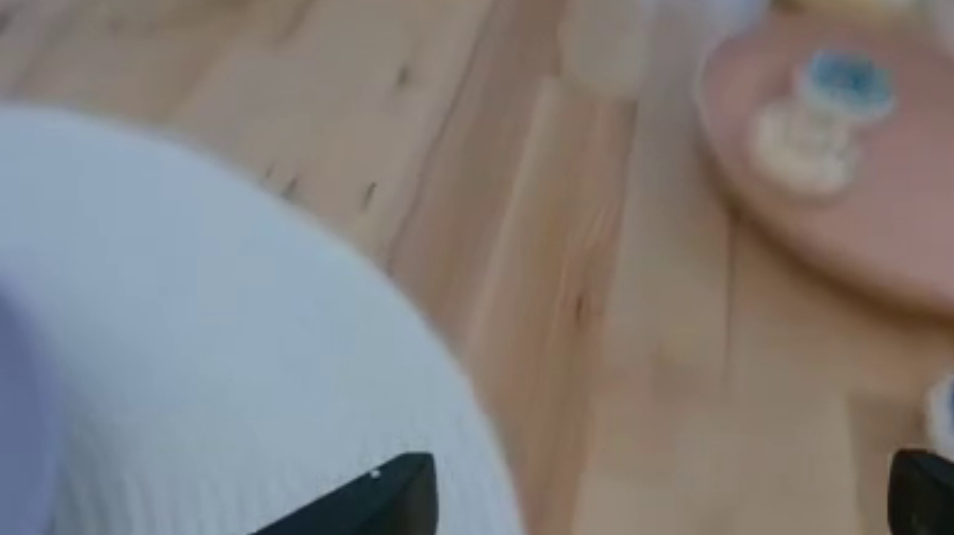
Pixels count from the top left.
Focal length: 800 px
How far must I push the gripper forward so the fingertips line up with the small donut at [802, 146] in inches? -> 9.4
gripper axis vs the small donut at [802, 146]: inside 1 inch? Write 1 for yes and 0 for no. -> 0
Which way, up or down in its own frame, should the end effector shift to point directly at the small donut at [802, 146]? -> up
